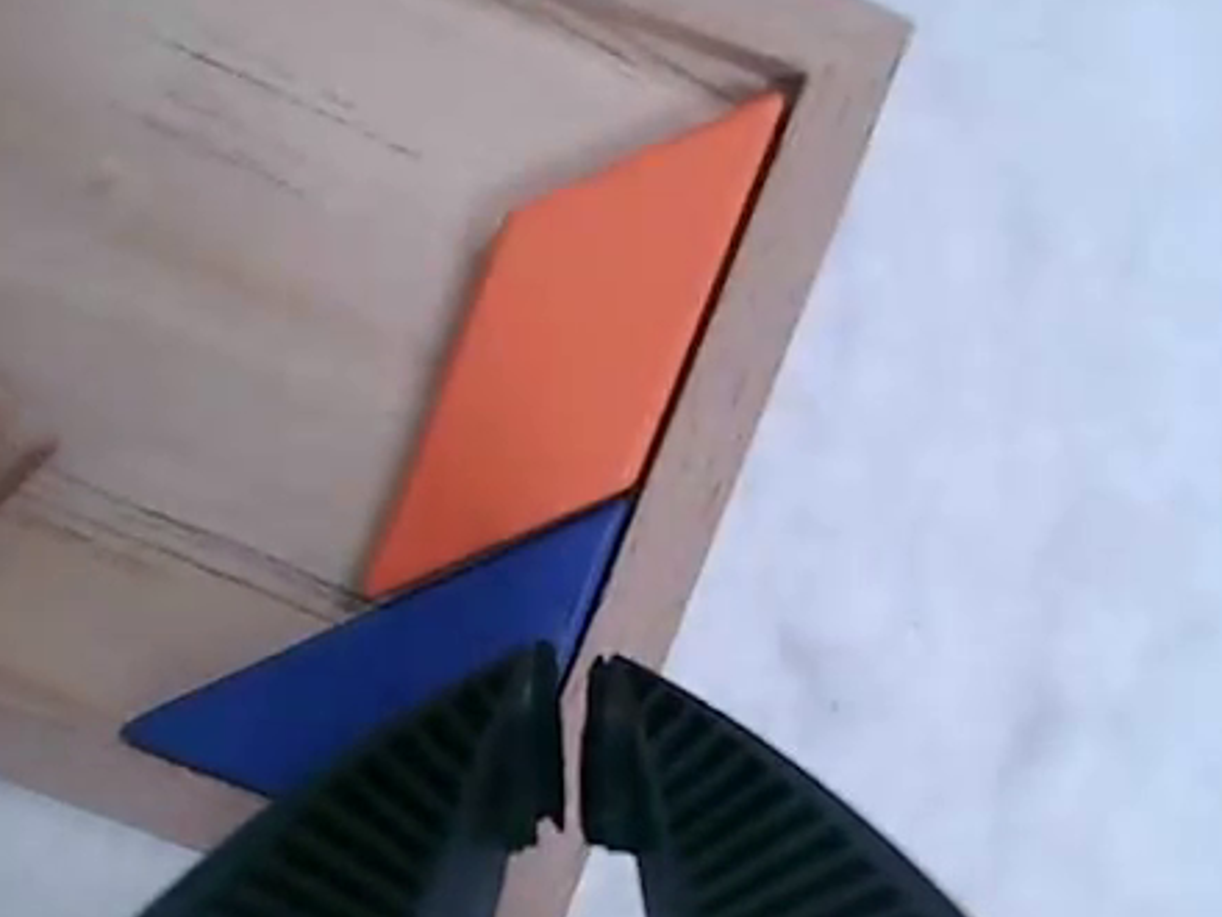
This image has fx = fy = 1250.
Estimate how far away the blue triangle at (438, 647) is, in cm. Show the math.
Physical size ≈ 5.6 cm
Opposite edges: (185, 765), (603, 571)
Size in pixels = √((603 - 185)² + (765 - 571)²) = 461 px
Depth = focal length × physical size / size in pixels = 1250 × 5.6 / 461 = 15.2 cm
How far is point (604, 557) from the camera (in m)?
0.148
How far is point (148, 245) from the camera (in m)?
0.154
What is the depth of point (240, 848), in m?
0.096
